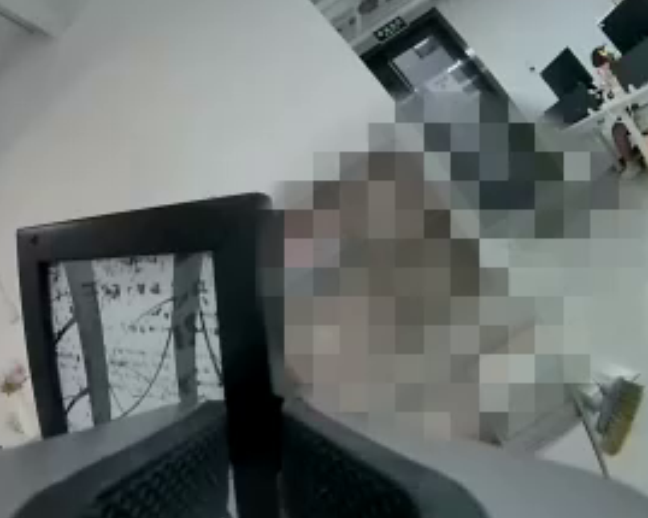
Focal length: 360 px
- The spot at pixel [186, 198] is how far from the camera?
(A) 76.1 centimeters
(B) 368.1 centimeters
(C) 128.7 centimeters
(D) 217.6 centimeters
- C
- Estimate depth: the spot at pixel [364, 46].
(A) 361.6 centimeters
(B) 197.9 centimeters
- A
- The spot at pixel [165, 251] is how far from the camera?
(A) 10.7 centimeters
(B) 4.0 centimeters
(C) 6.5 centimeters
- A
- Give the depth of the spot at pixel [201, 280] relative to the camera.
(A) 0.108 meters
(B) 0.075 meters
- A
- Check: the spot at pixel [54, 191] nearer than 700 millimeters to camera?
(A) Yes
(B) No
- B
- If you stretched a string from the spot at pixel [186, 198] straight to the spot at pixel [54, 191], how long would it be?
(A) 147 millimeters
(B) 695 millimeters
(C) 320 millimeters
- B
